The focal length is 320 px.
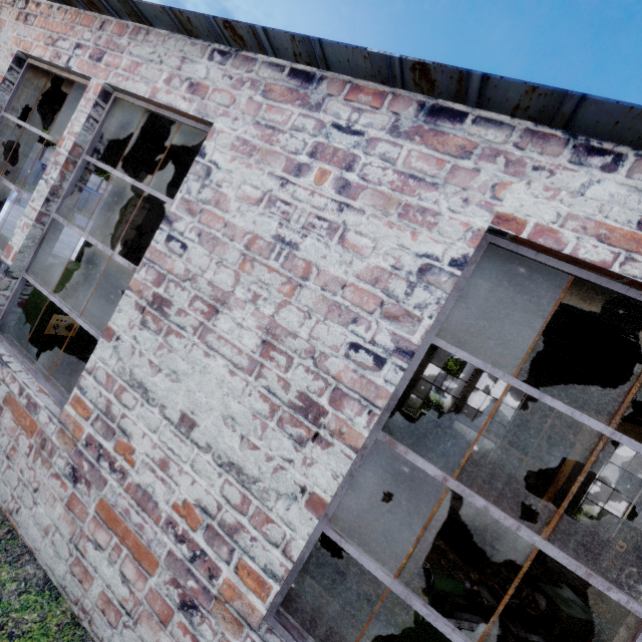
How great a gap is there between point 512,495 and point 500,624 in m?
10.6

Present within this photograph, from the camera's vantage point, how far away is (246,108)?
287 centimetres

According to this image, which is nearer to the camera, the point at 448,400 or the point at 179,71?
the point at 179,71

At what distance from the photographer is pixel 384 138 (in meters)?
2.40

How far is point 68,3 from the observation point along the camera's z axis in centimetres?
391

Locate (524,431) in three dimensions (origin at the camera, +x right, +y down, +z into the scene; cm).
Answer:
(776, 423, 1226)

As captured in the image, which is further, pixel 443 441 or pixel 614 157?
pixel 443 441

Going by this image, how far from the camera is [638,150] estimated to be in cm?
189

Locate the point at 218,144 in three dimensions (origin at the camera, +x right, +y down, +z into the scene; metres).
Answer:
(-0.93, -1.60, 2.91)

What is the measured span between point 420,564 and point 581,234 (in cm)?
319

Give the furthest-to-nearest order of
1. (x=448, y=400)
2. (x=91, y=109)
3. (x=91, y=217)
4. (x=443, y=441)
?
(x=448, y=400) → (x=91, y=217) → (x=443, y=441) → (x=91, y=109)

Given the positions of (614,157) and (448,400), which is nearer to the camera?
(614,157)

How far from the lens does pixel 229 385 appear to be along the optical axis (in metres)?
2.54

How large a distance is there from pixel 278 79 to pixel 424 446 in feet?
40.2

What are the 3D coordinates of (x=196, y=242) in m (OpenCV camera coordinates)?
(-1.11, -0.70, 2.84)

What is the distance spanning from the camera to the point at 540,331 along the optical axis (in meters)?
4.99

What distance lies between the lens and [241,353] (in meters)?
2.55

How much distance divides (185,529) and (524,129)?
3.76 meters

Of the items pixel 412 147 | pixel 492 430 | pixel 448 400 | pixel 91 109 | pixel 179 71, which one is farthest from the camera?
pixel 448 400

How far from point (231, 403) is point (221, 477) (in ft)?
1.84

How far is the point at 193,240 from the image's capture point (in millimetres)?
2857

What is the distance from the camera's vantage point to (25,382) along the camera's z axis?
10.9 ft

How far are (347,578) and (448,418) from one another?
986 centimetres
